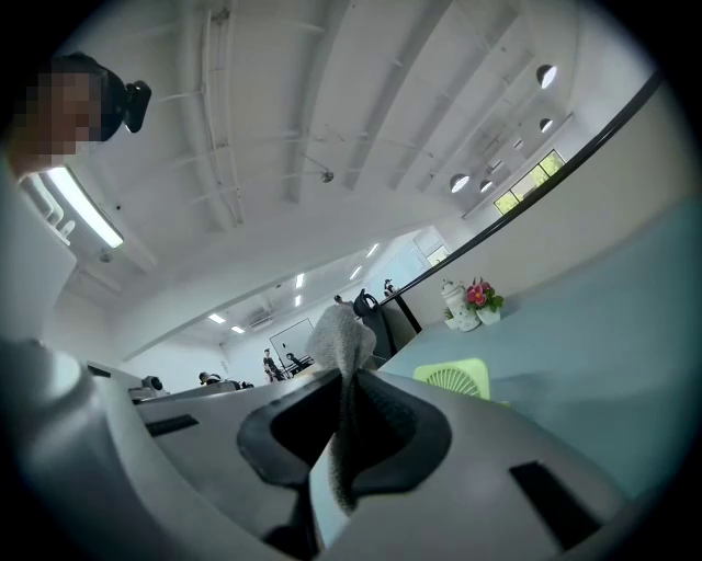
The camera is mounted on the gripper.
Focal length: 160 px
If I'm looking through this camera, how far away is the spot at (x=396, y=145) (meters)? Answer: 2.946 meters.
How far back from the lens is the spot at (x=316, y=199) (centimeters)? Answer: 321.3 centimeters.
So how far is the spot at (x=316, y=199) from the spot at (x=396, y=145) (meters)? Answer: 2.179 meters.
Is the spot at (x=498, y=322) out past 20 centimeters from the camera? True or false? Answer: True.
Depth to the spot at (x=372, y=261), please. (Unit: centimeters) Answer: 588.4 centimeters.
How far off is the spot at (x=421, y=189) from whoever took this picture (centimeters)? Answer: 442.1 centimeters.
